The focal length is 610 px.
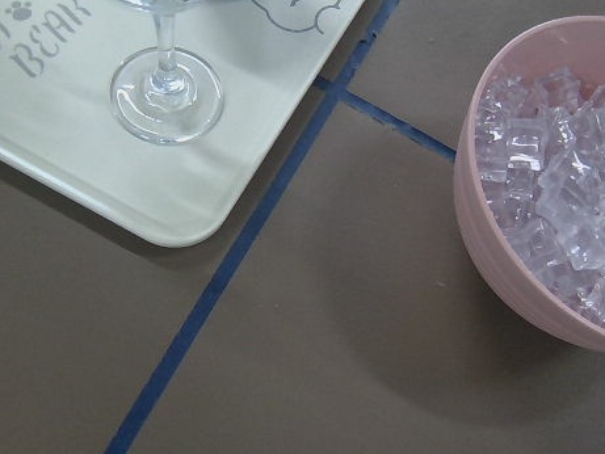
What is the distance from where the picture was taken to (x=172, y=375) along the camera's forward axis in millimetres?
333

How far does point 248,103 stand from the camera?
1.322 ft

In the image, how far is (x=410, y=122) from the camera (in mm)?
419

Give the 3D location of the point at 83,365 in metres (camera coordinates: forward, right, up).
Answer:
(0.329, -0.117, -0.074)

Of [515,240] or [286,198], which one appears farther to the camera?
[286,198]

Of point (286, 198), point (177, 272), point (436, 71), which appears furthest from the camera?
point (436, 71)

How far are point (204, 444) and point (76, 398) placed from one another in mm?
71

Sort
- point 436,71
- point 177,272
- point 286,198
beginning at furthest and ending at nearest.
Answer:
point 436,71
point 286,198
point 177,272

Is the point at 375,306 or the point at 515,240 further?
the point at 375,306

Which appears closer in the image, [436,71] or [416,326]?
[416,326]

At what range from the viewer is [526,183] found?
341 millimetres

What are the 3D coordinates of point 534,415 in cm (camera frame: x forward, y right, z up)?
(35.5, 13.9, -11.2)

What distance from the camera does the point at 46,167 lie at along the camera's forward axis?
1.197 feet

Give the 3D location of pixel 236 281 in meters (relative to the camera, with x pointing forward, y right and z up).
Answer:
(0.359, -0.038, -0.032)

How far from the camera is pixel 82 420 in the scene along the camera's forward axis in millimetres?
318

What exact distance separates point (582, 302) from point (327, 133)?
0.618 feet

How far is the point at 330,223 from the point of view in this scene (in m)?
0.382

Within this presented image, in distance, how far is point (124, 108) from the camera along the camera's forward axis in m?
0.388

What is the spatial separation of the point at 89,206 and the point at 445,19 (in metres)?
0.289

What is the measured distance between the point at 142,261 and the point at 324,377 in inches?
4.89

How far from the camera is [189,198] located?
37.3 centimetres

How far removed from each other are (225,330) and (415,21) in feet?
0.877

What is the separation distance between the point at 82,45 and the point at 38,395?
22.0 cm
